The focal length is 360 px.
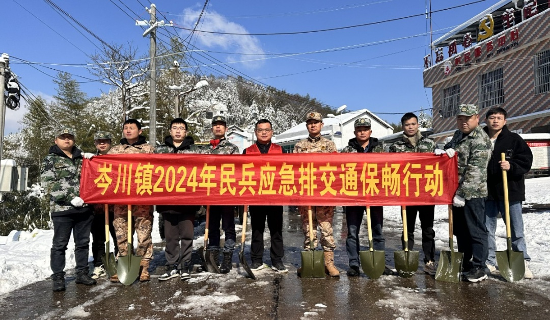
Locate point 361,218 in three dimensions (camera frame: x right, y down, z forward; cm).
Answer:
(110, 74, 453)

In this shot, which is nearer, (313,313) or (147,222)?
(313,313)

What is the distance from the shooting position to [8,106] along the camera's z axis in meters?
9.01

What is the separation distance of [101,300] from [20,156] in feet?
87.1

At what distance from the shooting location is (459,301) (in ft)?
11.2

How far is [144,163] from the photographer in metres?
4.50

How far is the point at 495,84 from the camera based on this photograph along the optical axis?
17906 millimetres

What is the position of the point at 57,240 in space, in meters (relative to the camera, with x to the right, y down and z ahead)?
(-2.48, 0.92, 4.05)

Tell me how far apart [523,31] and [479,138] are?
51.4 ft

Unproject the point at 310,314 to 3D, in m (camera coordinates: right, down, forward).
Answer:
(0.31, 1.36, 3.14)

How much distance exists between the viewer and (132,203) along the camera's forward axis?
171 inches

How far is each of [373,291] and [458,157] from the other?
191 centimetres

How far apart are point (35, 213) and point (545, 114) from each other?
21826 millimetres

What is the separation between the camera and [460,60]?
19.9m

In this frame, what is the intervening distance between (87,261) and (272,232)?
224 cm

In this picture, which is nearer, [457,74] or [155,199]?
[155,199]

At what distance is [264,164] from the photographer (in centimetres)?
450

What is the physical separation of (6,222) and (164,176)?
10689mm

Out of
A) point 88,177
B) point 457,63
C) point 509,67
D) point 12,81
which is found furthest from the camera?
point 457,63

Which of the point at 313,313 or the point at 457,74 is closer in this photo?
the point at 313,313

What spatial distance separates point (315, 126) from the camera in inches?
179

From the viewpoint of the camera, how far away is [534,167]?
13.3 metres

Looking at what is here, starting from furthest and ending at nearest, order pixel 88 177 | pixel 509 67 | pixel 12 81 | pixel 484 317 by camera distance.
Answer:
pixel 509 67 > pixel 12 81 > pixel 88 177 > pixel 484 317
